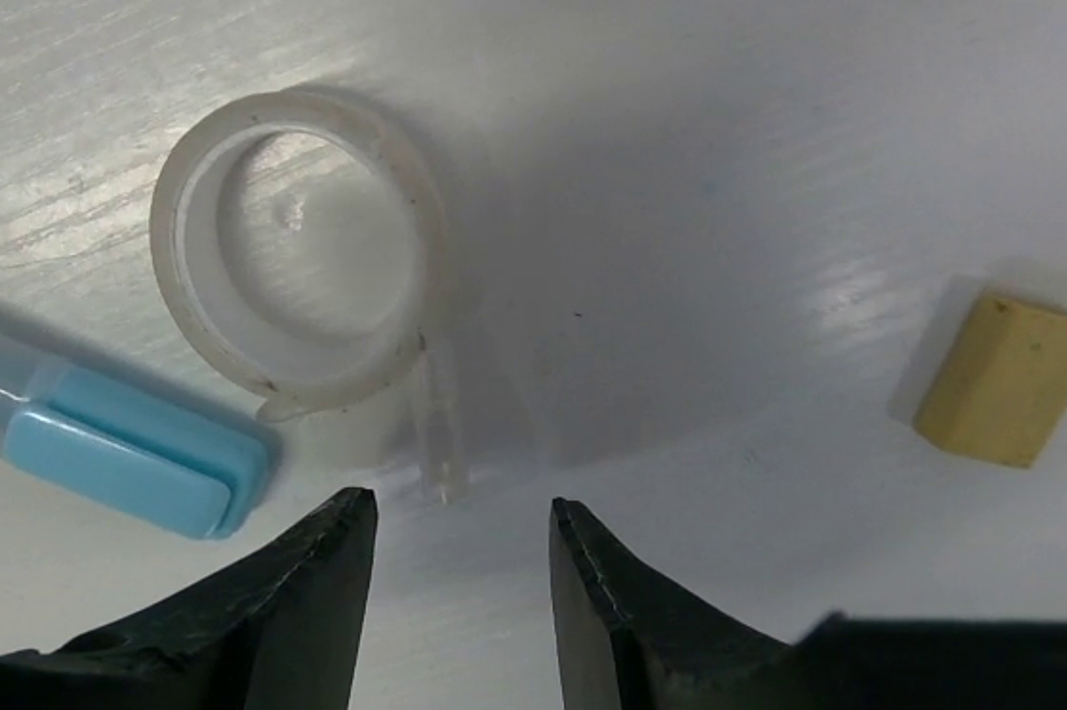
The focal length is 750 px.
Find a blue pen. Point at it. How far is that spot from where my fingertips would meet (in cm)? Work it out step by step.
Where the fingertips would meet: at (457, 511), depth: about 14.9 cm
Blue pen: at (92, 434), depth: about 13.7 cm
Ahead = object depth - fingertip depth = 13.7 - 14.9 = -1.2 cm
Right of the fingertips: about -6.7 cm
Down from the fingertips: about -1.5 cm
Total distance = sqrt(ahead^2 + right^2 + down^2) = sqrt((-1.2)^2 + (-6.7)^2 + (-1.5)^2) = 7.0 cm
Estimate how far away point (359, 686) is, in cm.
18.7
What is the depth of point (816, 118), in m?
0.135
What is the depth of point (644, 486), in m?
0.166
